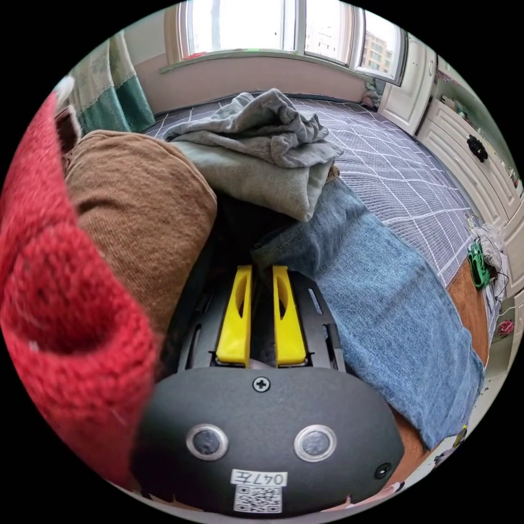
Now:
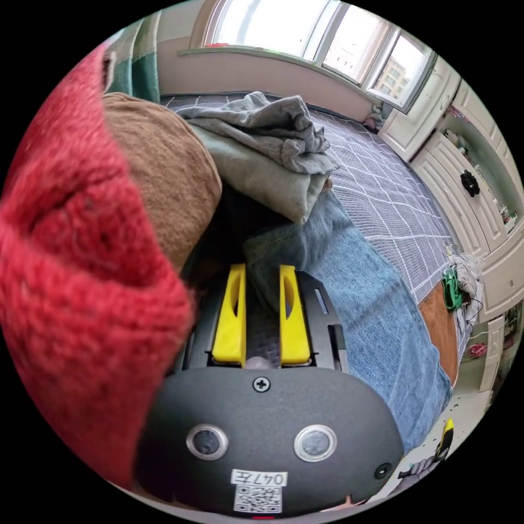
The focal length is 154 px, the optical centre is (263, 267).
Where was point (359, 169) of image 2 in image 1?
[366, 150]
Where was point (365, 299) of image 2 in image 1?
[390, 290]
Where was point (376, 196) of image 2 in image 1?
[388, 176]
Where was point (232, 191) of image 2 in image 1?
[230, 200]
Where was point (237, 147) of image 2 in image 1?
[227, 154]
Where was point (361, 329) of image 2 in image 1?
[388, 322]
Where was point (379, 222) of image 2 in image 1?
[396, 203]
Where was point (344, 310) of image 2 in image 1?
[367, 304]
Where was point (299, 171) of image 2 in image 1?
[295, 166]
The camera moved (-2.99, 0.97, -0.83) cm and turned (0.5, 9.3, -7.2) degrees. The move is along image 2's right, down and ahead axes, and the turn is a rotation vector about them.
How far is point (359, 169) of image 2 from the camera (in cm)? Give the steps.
Match in image 1: (366, 150)
Lens distortion: too large to triangulate
Estimated depth ≈ 94.2 cm
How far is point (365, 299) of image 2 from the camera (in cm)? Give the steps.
Match in image 1: (390, 290)
Lens distortion: too large to triangulate
Estimated depth ≈ 46.6 cm
